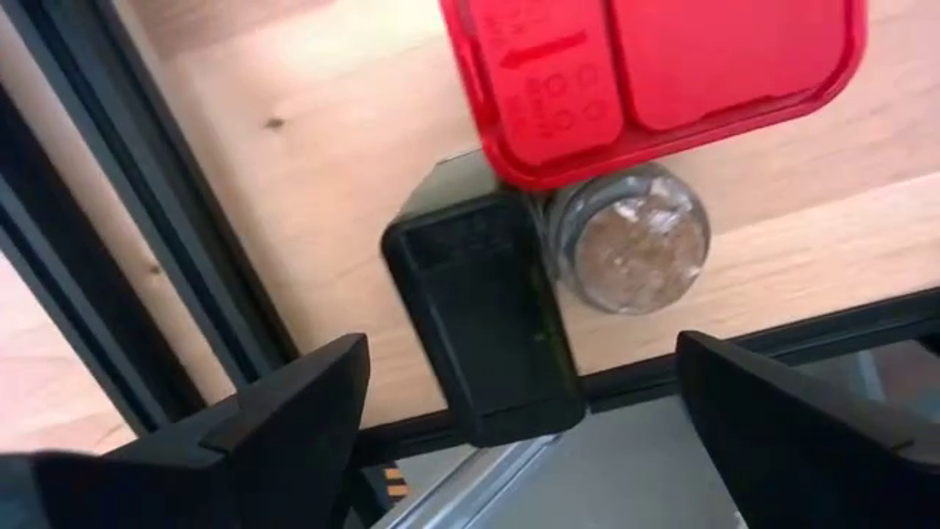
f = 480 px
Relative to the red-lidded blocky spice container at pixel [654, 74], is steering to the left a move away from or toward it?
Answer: away from
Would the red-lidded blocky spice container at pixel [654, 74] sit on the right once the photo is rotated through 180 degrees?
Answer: no
